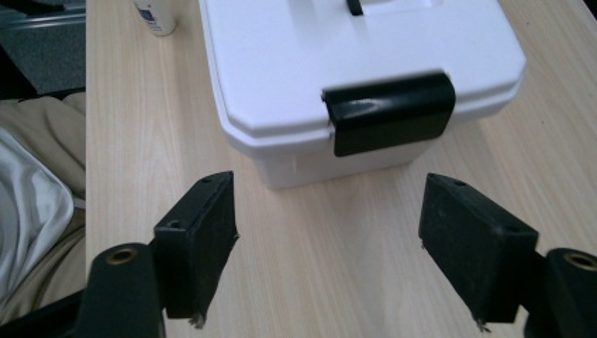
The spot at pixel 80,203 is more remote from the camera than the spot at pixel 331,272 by 107 mm.
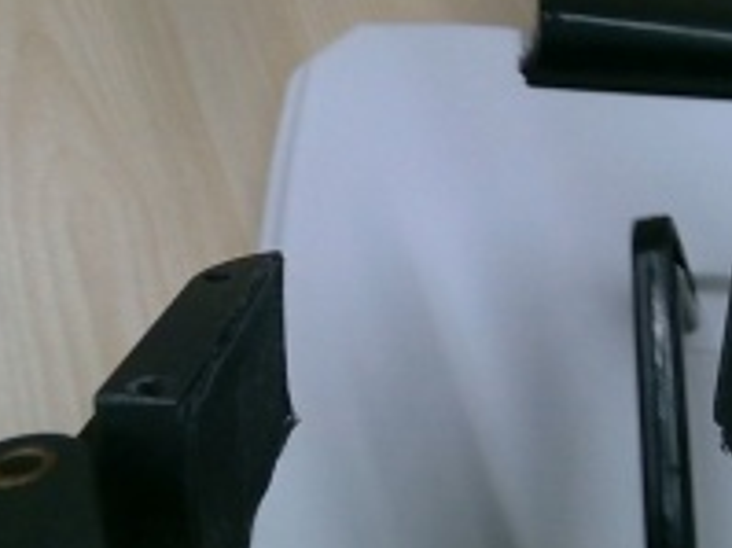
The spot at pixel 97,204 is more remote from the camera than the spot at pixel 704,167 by 32 mm.
